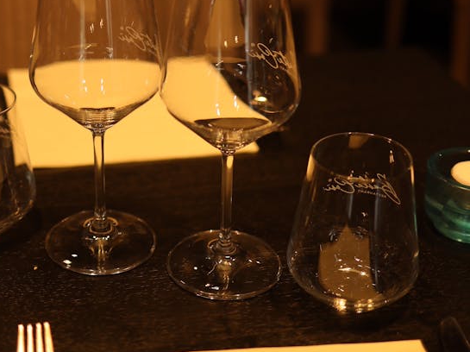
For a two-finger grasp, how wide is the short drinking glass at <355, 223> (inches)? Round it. 3 inches
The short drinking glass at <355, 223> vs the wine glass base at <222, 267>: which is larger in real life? the short drinking glass
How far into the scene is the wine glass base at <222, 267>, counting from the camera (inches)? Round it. 41 inches
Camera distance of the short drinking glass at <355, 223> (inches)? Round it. 40 inches
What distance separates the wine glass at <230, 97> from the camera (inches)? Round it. 41 inches
